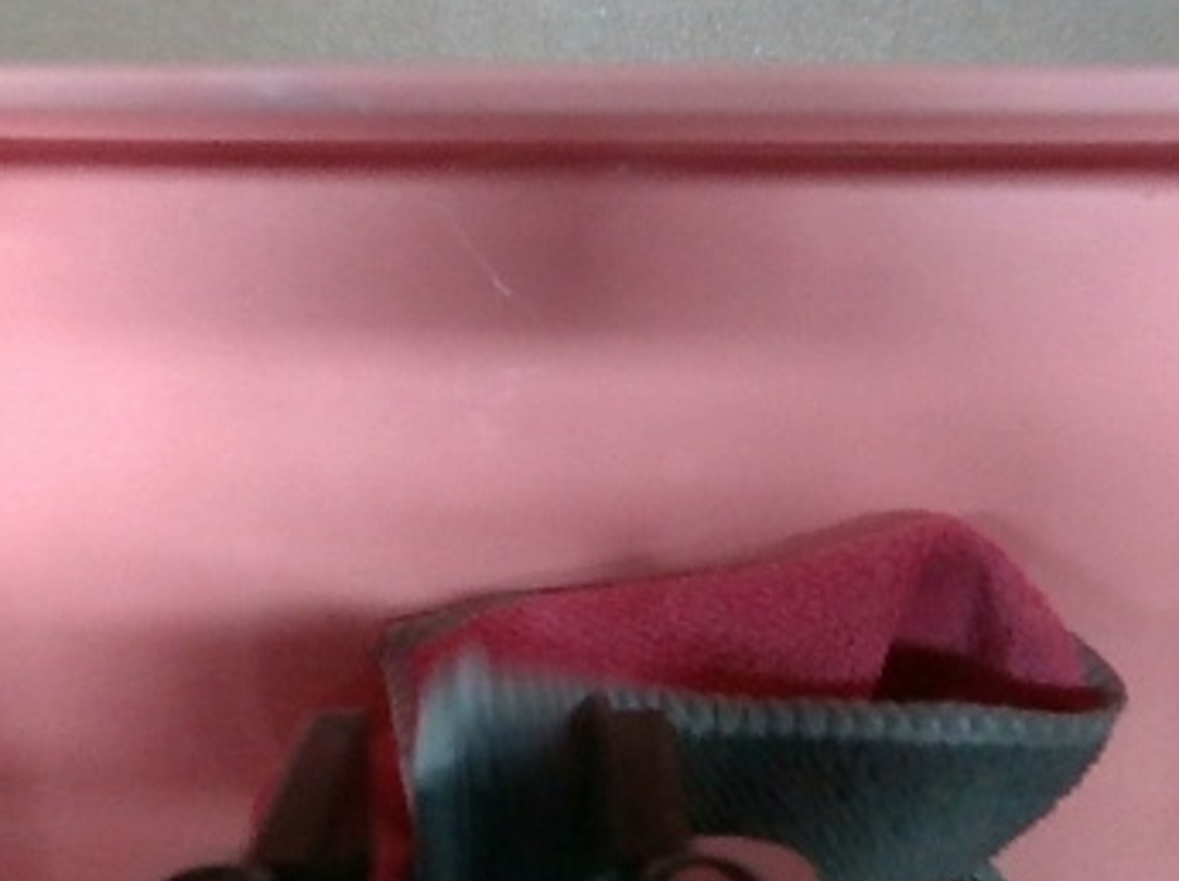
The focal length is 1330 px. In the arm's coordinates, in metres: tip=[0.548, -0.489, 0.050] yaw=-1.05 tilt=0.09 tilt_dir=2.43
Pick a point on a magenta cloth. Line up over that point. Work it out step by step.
Magenta cloth: pixel (845, 650)
Spot straight below the gripper: (488, 776)
Error right in the picture ≈ 0.047 m
Error up in the picture ≈ 0.007 m
Picture right, in the arm's axes = (cos(yaw), sin(yaw)) = (cos(-1.05), sin(-1.05)) = (0.498, -0.867)
Picture up, in the arm's axes = (-sin(yaw), cos(yaw)) = (0.867, 0.498)
Move = error right × picture right + error up × picture up = 0.047 × (0.498, -0.867) + 0.007 × (0.867, 0.498) = (0.029, -0.037) m
New position = tip + move = (0.548, -0.489) + (0.029, -0.037) = (0.577, -0.526) m
Distance to move = √(0.029² + (-0.037)²) = 0.047 m
Lined up to begin with (within 0.02 m)? 0.047 ≥ 0.02, so no
